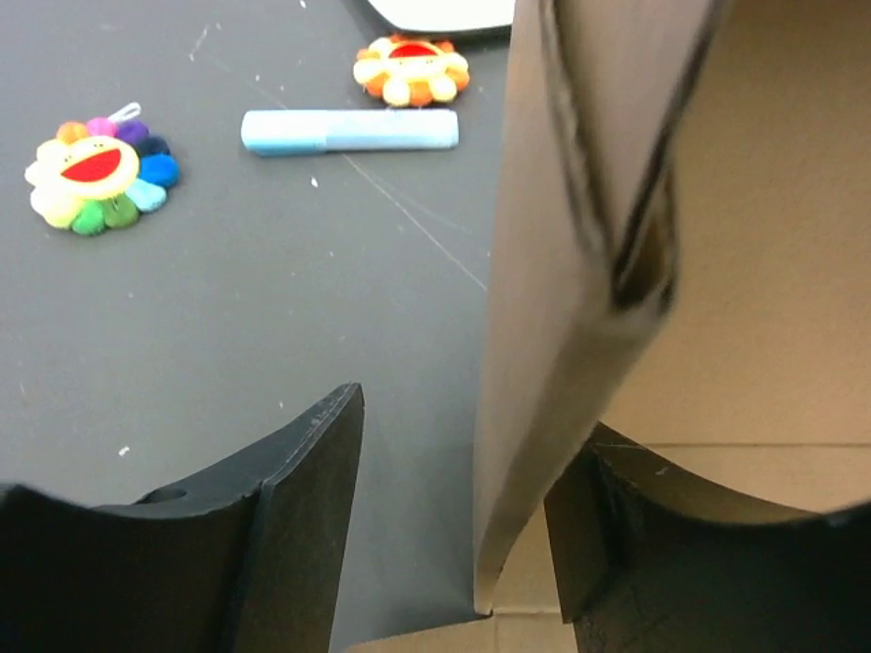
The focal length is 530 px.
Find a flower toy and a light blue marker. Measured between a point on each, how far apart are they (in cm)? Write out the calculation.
Flower toy: at (104, 170), depth ≈ 26.9 cm
Light blue marker: at (282, 132), depth ≈ 28.5 cm
Gap in the image plane ≈ 9.0 cm
Depth gap = 28.5 − 26.9 = 1.6 cm
Total distance = √(gap in the image plane² + depth gap²) = √(9.0² + 1.6²) = 9.1 cm
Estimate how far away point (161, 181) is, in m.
0.277
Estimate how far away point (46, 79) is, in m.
0.338
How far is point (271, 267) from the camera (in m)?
0.257
